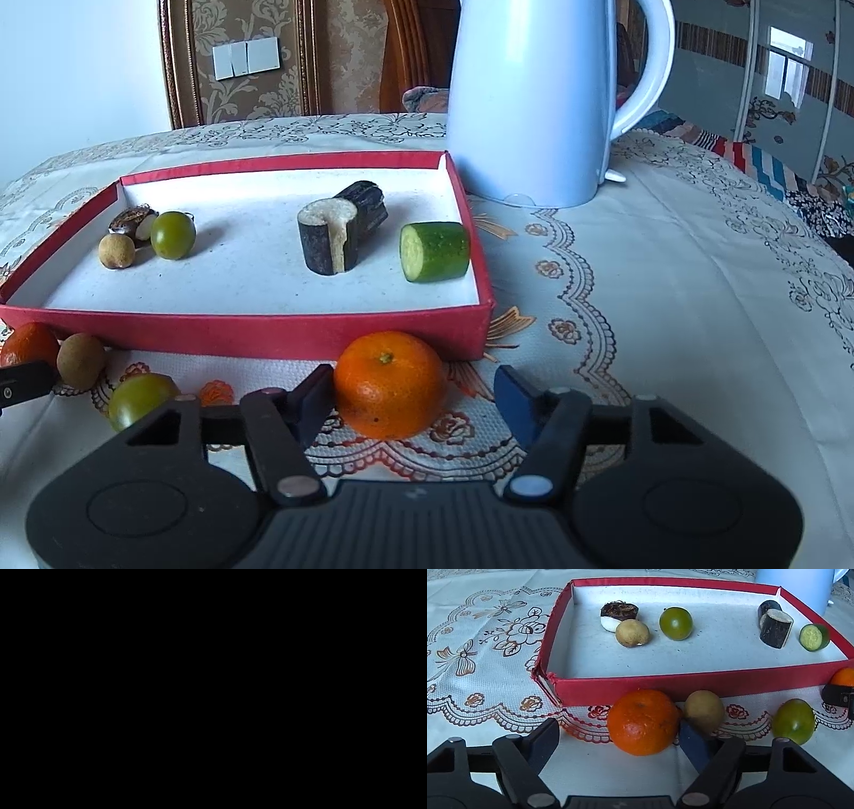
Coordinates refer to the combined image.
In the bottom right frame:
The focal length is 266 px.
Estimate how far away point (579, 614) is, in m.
0.314
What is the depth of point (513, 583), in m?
0.430
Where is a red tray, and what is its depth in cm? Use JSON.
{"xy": [692, 684], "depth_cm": 18.0}
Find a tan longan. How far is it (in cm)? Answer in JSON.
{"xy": [632, 634], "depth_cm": 24.3}
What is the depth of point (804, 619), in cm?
29.7
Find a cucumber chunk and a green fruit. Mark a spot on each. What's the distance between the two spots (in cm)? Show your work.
Cucumber chunk: pixel (814, 637), depth ≈ 24.9 cm
Green fruit: pixel (675, 623), depth ≈ 25.5 cm
Offset across the image ≈ 17.4 cm
Depth offset = 25.5 - 24.9 = 0.6 cm
Distance = sqrt(offset across the image^2 + depth offset^2) = sqrt(17.4^2 + 0.6^2) = 17.4 cm
